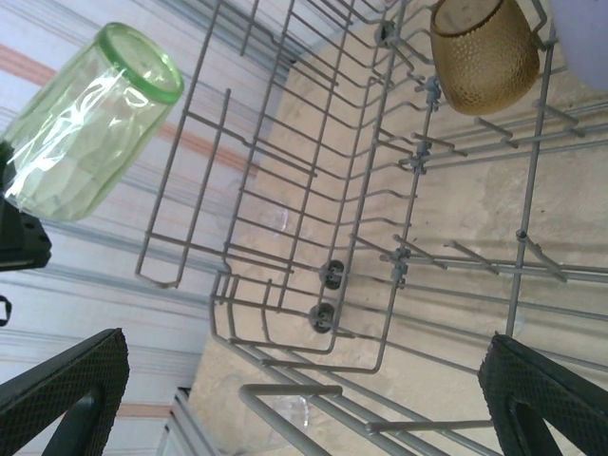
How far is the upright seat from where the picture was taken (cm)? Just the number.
Not found
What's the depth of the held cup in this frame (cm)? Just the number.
24.2
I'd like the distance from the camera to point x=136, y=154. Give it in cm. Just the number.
26.9
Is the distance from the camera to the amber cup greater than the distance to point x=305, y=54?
No
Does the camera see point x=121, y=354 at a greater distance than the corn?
Not in view
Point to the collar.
Not in the image
